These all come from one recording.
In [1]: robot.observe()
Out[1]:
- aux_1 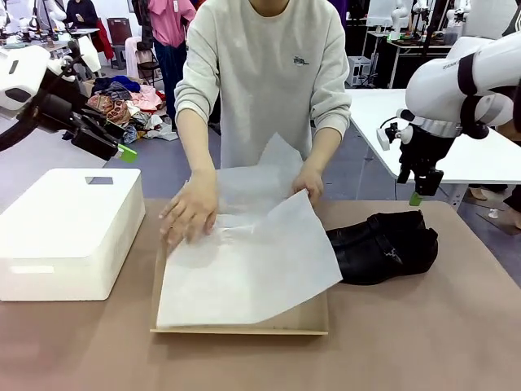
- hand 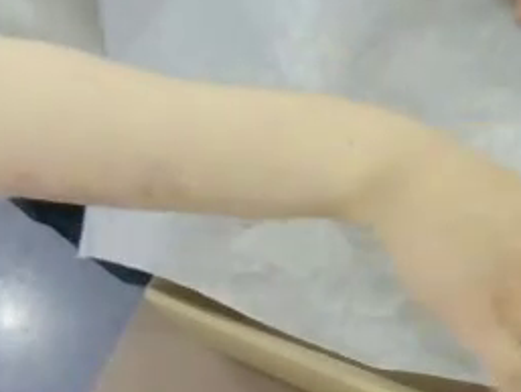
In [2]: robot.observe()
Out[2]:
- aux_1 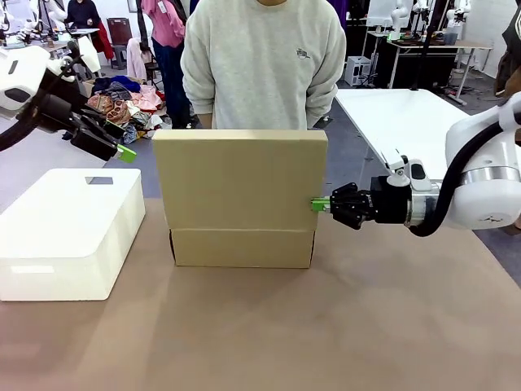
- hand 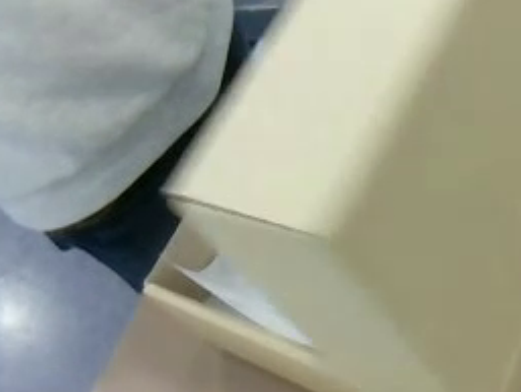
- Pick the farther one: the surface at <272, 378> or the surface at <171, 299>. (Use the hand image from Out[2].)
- The surface at <272, 378>
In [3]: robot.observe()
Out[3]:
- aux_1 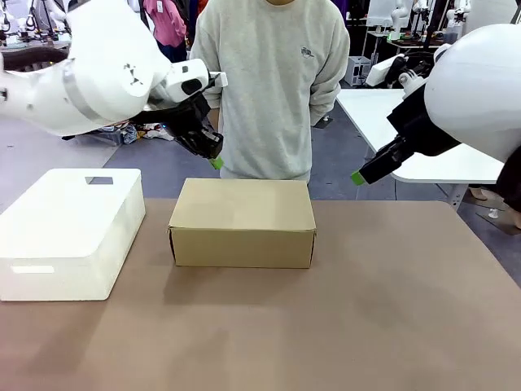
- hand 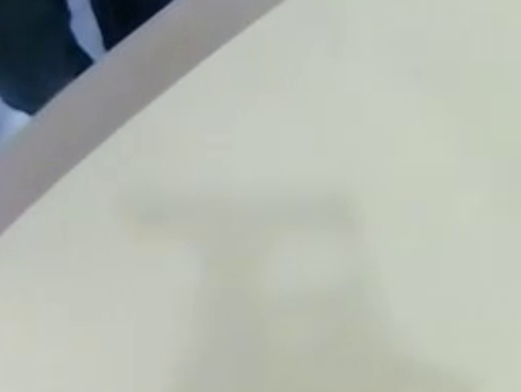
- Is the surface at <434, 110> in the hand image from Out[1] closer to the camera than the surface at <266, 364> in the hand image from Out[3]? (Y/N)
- N
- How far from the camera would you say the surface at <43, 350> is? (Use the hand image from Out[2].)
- ~68.5 inches
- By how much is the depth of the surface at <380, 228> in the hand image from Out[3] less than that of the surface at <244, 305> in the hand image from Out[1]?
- 5.2 inches
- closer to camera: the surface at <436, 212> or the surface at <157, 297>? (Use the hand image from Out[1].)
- The surface at <436, 212>
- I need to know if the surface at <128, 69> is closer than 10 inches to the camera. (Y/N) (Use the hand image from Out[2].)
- N
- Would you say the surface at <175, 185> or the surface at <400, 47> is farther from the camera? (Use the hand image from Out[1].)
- The surface at <400, 47>
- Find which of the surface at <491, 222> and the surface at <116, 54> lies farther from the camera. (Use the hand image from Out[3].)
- The surface at <116, 54>
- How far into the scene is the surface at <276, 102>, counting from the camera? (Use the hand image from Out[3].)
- ~11.0 inches
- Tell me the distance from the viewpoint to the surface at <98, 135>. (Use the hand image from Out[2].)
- ~26.3 inches
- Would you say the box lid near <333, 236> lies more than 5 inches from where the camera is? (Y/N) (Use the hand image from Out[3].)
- Y
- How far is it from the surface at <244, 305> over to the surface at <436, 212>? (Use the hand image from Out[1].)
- ~5.9 inches
